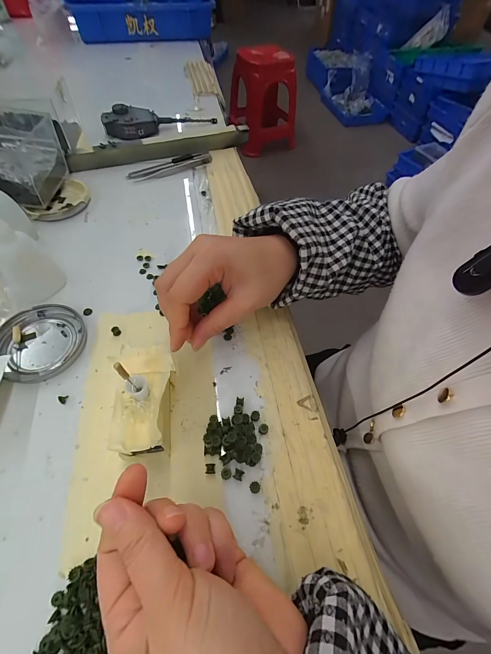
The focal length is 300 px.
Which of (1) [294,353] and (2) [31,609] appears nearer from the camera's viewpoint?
(2) [31,609]

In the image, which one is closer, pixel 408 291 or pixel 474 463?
pixel 474 463

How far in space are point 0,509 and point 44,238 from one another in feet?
0.952

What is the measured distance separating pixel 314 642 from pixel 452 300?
19.7cm

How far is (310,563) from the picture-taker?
0.194 metres

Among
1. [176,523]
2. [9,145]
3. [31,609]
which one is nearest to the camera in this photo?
[176,523]

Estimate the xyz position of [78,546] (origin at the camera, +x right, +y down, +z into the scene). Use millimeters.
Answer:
(-109, 144, 195)

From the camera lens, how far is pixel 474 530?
0.152 m

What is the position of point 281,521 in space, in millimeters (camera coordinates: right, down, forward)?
(25, 136, 208)

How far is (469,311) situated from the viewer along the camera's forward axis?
0.185 metres

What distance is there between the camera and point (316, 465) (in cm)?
22.9

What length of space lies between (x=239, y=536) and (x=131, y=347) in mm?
159

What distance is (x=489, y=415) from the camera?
168 mm

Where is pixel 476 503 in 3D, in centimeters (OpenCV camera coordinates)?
(12.1, 9.3, 15.6)

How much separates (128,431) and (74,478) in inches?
2.35

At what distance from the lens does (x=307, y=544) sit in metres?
0.200

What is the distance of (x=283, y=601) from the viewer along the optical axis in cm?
14.1

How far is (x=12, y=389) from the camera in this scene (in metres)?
0.247

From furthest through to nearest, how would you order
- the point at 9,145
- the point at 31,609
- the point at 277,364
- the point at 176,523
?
the point at 9,145
the point at 277,364
the point at 31,609
the point at 176,523

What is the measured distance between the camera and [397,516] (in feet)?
0.838

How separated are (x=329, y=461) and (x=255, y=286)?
5.84 inches

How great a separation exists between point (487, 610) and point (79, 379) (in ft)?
1.031

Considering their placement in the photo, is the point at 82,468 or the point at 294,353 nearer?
the point at 82,468
